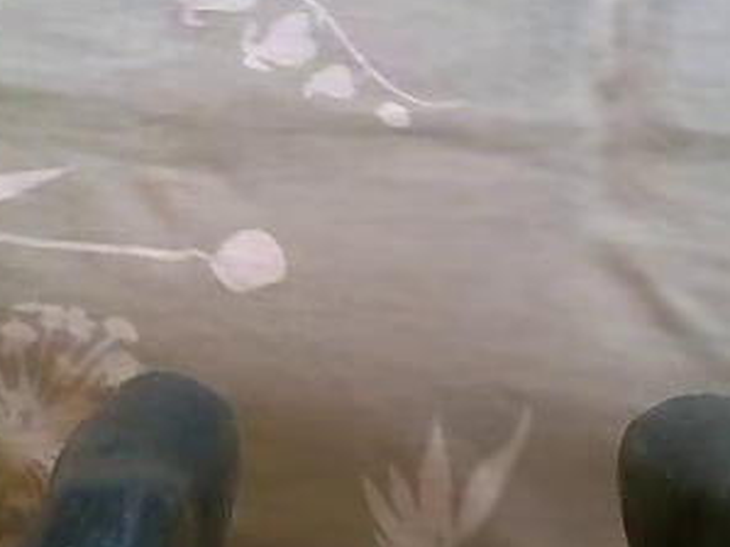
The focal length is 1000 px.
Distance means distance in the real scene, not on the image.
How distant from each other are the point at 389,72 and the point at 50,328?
0.132 metres

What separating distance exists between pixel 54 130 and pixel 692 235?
199 mm

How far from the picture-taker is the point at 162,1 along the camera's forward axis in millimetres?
325

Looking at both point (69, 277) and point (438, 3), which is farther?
point (438, 3)

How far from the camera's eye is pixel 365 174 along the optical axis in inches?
12.08

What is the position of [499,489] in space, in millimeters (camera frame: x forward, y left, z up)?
(290, -40, -65)

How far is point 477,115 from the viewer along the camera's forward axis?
0.317m

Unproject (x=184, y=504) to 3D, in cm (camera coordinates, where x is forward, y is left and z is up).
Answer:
(7.2, 1.4, -1.7)

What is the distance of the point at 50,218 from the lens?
0.297m

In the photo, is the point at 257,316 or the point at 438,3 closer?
the point at 257,316

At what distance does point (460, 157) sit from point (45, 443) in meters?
0.154

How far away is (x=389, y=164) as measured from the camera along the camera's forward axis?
308 millimetres

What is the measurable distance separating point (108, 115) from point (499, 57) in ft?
0.410

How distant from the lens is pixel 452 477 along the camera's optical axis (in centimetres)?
29.0

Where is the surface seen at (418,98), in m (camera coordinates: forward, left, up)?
(0.317, -0.016, 0.054)

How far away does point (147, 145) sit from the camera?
1.005 ft

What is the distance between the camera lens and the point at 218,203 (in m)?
0.301

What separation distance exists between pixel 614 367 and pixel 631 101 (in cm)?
8.9

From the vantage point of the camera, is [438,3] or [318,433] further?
[438,3]

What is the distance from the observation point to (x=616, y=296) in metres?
0.298

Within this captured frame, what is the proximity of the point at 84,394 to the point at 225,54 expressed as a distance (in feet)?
0.380
